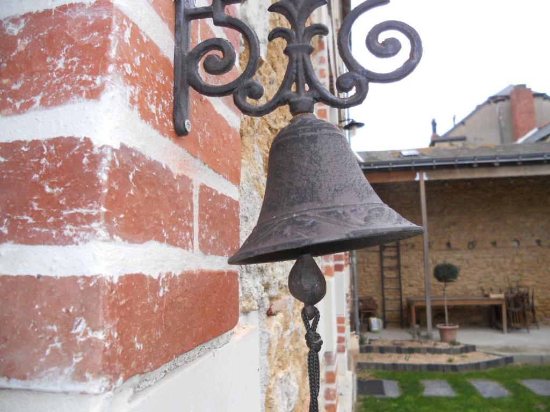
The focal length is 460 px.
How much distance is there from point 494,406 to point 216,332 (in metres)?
5.82

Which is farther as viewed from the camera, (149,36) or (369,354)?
(369,354)

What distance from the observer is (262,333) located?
1.31 metres

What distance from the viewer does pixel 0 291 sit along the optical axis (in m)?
0.52

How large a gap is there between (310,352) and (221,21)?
1.85 feet

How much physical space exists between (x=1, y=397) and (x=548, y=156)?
10878 mm

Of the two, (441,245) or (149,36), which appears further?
(441,245)

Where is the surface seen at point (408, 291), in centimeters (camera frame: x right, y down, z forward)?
(338, 215, 1173)

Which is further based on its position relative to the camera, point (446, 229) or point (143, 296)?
point (446, 229)

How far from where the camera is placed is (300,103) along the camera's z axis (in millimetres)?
808

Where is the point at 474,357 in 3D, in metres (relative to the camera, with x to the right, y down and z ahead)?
(3.33, 2.52, 7.73)

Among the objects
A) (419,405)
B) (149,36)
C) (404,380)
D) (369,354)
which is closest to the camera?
(149,36)

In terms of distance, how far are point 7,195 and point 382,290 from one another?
11.8 metres

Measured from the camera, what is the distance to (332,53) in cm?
427

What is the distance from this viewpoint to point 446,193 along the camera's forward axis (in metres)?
11.9

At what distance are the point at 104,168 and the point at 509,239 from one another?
493 inches

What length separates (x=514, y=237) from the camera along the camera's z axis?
11.5 metres

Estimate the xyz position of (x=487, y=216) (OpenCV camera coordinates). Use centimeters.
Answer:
(531, 28, 1159)

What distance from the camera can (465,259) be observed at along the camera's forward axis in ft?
37.8

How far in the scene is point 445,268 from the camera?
31.6ft

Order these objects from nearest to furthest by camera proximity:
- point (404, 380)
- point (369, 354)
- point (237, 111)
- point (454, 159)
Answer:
point (237, 111) < point (404, 380) < point (369, 354) < point (454, 159)

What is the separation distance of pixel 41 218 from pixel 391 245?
11.7m

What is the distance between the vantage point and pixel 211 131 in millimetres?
864
